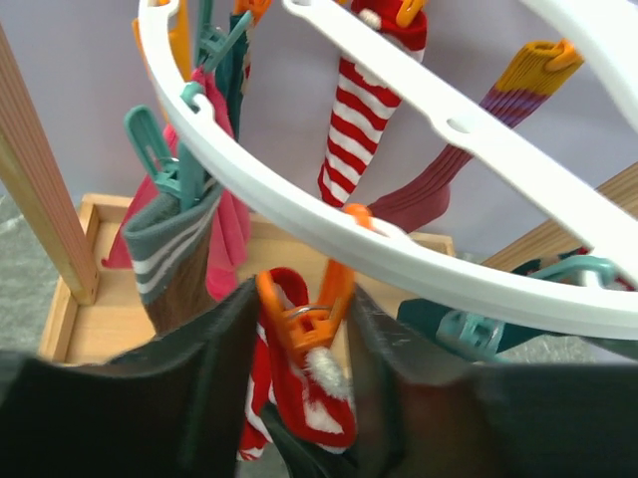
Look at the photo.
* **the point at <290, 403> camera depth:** 0.164 meters
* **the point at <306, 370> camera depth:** 0.146 meters
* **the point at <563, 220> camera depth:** 0.119 meters
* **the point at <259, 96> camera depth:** 0.425 meters
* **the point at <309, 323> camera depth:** 0.140 meters
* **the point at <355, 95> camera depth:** 0.402 meters
